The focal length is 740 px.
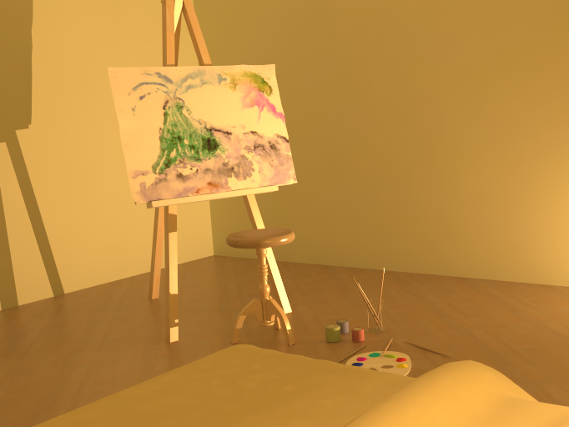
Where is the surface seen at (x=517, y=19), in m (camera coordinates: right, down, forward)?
(1.39, -1.16, 4.45)

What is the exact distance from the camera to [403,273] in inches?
202

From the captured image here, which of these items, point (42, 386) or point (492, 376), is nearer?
point (492, 376)

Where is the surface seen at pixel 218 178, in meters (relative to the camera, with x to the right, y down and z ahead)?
(-0.37, -0.19, 4.07)

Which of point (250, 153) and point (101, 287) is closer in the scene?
point (250, 153)

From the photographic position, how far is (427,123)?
16.1 ft

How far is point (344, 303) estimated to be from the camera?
4433mm

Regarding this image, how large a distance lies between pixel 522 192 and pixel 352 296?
1228mm

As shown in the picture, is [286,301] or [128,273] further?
[128,273]

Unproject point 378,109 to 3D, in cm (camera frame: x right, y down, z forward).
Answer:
(65, -72, 514)

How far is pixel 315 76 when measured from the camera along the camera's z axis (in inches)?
214

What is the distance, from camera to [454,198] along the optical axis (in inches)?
192

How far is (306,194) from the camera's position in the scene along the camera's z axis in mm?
5637

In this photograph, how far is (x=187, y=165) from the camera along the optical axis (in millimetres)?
3974

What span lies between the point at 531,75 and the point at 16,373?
3.32 m

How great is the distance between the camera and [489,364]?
322cm

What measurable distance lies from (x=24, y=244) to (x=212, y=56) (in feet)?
7.18

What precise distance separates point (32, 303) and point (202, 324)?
4.80 feet

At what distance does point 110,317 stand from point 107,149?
1.51m

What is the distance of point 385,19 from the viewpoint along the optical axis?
197 inches

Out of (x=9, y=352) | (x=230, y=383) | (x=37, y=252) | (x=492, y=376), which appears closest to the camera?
(x=492, y=376)

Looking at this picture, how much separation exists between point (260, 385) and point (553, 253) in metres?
3.09

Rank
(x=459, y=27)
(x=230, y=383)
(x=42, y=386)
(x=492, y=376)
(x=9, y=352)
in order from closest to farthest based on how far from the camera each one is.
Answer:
(x=492, y=376), (x=230, y=383), (x=42, y=386), (x=9, y=352), (x=459, y=27)
